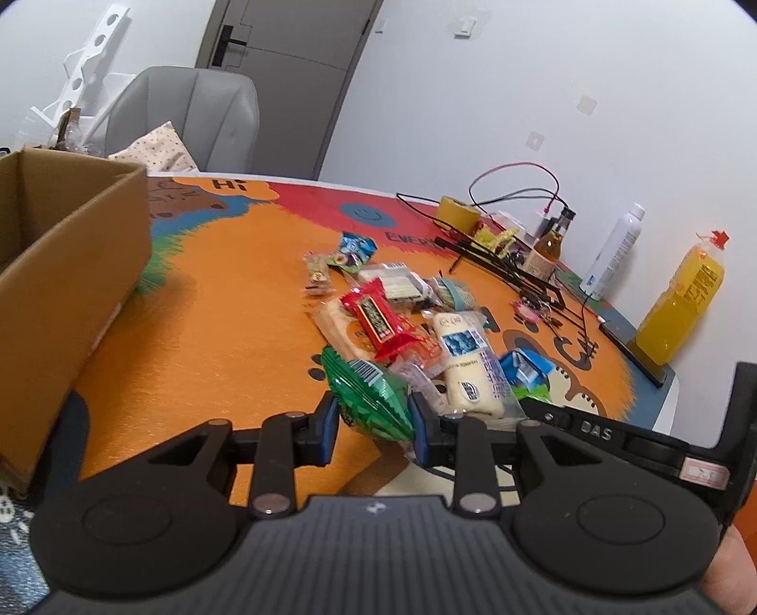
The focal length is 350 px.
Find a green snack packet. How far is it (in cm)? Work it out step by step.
Pixel: (372, 396)
Edges: (354, 428), (379, 366)
Size in the image = sqrt((379 - 354)**2 + (428 - 366)**2) = 67 px
True size ~ 2.8 cm
Depth = focal length * true size / size in the image = 350 * 2.8 / 67 = 14.6 cm
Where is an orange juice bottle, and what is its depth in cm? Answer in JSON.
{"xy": [671, 319], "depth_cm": 50.2}
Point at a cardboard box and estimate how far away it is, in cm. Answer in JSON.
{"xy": [77, 240], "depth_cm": 13.0}
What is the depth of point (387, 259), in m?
0.440
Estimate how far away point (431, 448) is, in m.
0.099
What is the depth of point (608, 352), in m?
0.479
